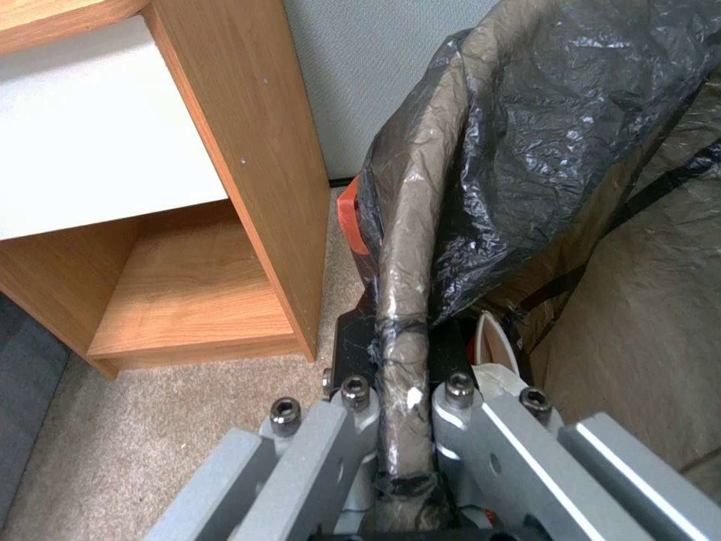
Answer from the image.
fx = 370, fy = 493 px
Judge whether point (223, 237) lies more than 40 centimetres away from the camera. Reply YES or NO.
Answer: YES
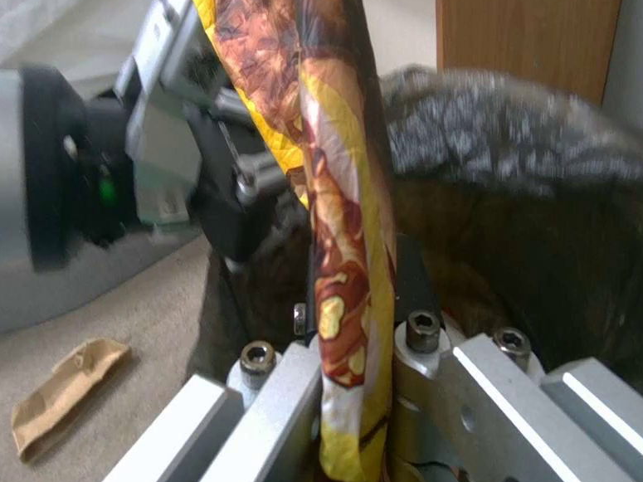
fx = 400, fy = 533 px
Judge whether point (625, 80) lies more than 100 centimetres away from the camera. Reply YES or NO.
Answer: NO
